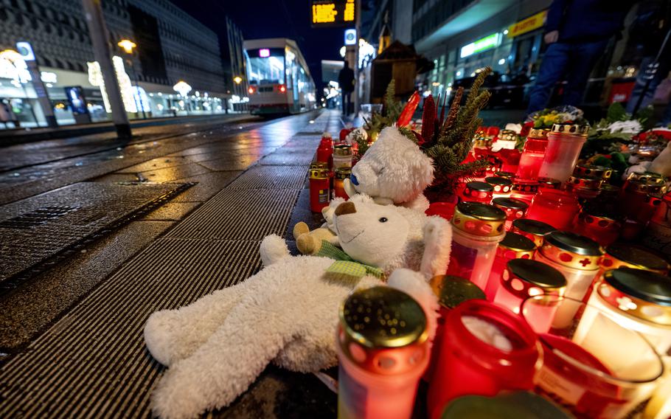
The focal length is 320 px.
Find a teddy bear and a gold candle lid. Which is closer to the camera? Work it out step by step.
Teddy bear: pixel (393, 172), depth ~ 41.4 cm
Gold candle lid: pixel (383, 330), depth ~ 21.4 cm
Depths: 21.4 < 41.4
Closer: gold candle lid
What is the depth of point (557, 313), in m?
0.284
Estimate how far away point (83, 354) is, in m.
0.380
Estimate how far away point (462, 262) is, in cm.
36.9
